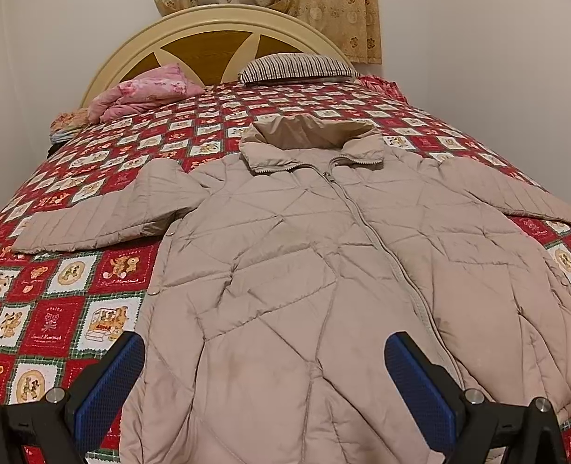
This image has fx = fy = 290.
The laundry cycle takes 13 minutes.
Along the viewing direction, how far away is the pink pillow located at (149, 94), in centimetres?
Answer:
about 118.4 cm
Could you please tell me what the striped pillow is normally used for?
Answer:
Resting the head
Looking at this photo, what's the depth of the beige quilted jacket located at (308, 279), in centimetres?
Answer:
about 27.9 cm
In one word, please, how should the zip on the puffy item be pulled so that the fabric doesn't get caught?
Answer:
Slowly
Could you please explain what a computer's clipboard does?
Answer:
It temporarily holds copied or cut data so that it can be pasted elsewhere.
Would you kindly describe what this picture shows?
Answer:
A beige quilted jacket is spread out on a bed with a red and white patterned cover, with dark gripper fingers visible at the bottom edge.
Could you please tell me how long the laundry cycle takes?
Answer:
13 minutes
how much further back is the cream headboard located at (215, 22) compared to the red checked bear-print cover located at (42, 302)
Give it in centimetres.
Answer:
about 107.4 cm
